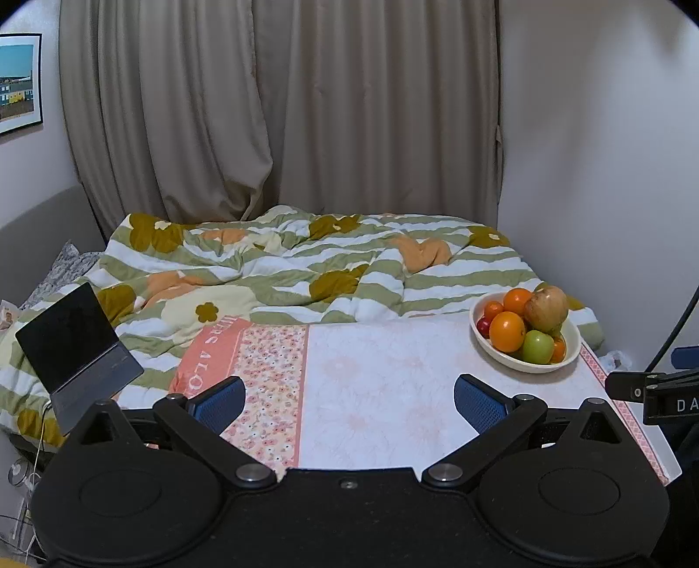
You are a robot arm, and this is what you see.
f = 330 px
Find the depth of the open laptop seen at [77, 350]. Its depth is about 68.1 cm.
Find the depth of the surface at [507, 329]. Its depth is about 41.7 cm.
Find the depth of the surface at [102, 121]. Its depth is about 106.0 cm.
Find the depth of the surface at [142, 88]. Its depth is about 100.6 cm.
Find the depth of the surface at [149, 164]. Its depth is about 126.0 cm.
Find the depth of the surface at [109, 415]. Its depth is about 7.5 cm.
